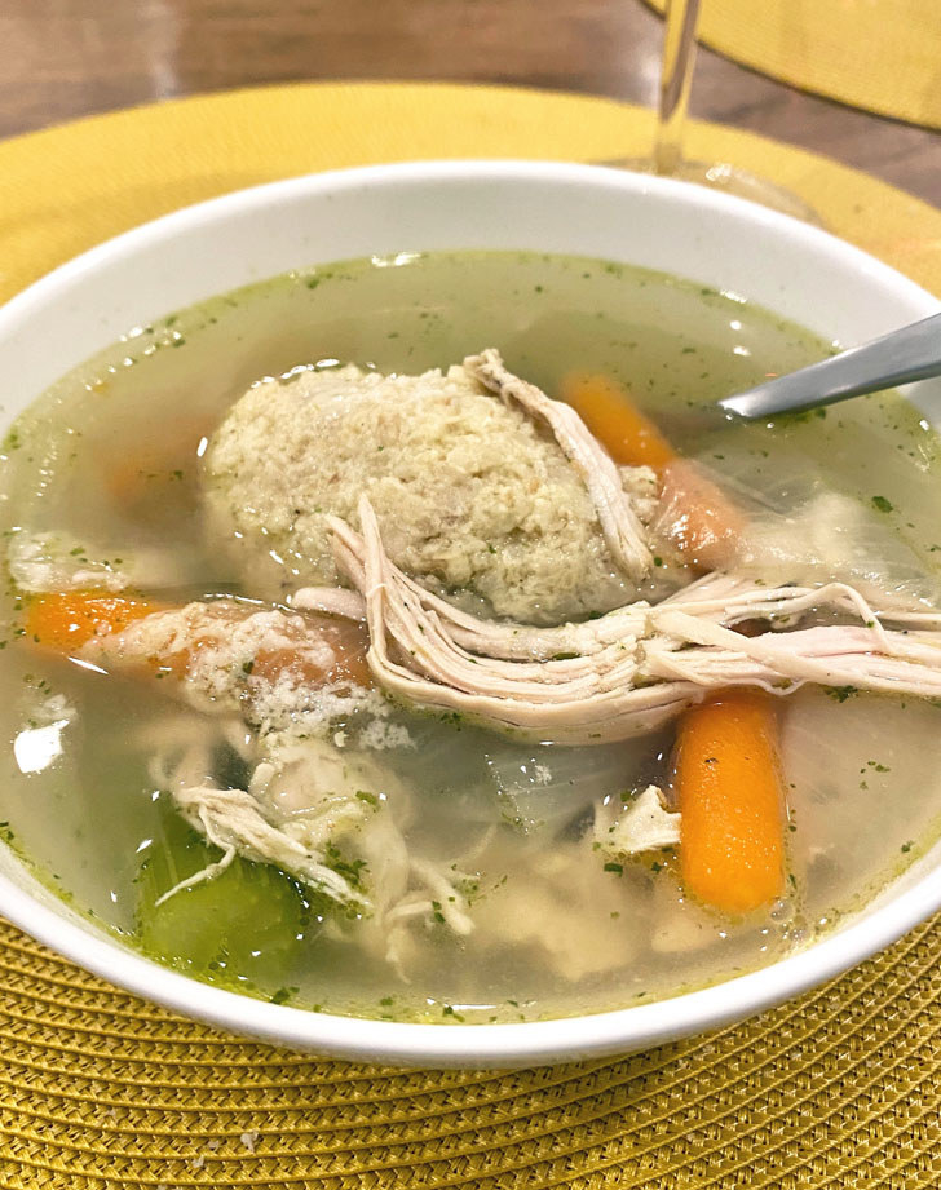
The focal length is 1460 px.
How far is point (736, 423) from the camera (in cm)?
26.4
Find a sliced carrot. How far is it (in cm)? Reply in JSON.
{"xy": [270, 663], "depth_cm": 22.7}
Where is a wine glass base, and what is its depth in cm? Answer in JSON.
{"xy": [730, 184], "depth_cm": 33.8}
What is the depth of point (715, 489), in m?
0.25
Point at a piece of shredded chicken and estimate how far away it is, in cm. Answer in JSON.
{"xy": [578, 456], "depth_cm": 24.6}
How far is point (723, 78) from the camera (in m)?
0.38
